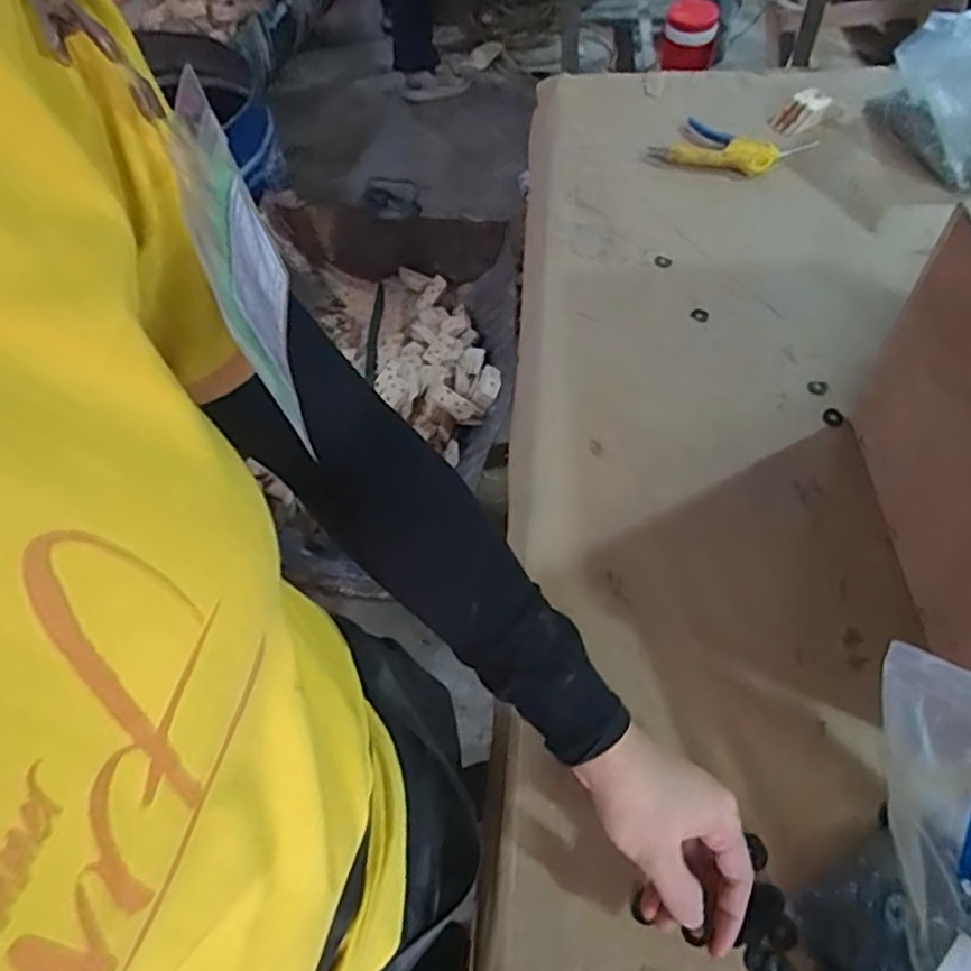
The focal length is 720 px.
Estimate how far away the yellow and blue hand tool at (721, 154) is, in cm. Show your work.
Edge pixels: (648, 156), (814, 141)
Real size across the view ≈ 20.1 cm
Apparent size = √((814 - 648)² + (156 - 141)²) = 167 px
Distance from the camera = focal length × real size / apparent size = 720 × 20.1 / 167 = 86.7 cm
